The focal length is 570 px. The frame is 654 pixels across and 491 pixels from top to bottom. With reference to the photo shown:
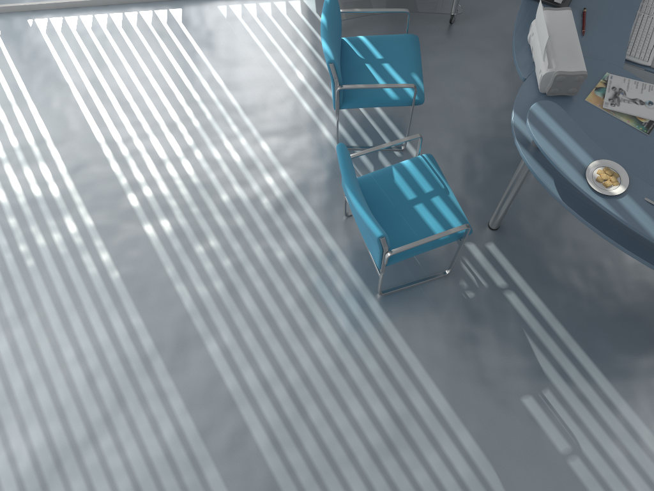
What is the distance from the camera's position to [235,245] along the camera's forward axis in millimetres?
3055

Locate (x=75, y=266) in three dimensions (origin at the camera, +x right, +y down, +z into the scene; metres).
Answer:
(-1.34, 0.11, 3.02)

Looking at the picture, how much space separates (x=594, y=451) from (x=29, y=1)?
14.3ft

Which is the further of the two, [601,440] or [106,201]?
[106,201]

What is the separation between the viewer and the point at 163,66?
3.60 meters

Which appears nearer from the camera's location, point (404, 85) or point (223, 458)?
point (223, 458)

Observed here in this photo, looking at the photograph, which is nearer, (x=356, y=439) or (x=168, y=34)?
(x=356, y=439)

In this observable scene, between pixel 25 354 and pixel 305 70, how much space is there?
2265 mm

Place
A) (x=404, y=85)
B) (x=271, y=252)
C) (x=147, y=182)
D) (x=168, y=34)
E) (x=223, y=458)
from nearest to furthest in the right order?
(x=223, y=458) < (x=404, y=85) < (x=271, y=252) < (x=147, y=182) < (x=168, y=34)

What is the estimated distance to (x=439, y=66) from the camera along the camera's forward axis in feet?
11.7

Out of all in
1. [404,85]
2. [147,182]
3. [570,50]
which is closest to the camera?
[570,50]

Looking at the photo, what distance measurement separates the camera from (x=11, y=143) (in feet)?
11.1

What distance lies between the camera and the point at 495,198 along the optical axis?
3.15 metres

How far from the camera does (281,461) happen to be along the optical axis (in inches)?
102

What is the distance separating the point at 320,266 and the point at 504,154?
1.27 m

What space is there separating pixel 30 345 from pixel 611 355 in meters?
2.88

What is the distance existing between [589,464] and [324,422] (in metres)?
1.21

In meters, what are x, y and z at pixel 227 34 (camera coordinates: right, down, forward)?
(-0.66, -1.38, 3.71)

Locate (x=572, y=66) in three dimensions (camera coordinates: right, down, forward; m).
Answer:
(1.03, -0.75, 2.38)

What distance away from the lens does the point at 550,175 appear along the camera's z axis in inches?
91.6

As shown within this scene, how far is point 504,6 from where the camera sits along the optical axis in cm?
378

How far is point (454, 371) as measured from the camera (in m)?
2.75

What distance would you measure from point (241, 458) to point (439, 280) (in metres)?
1.30
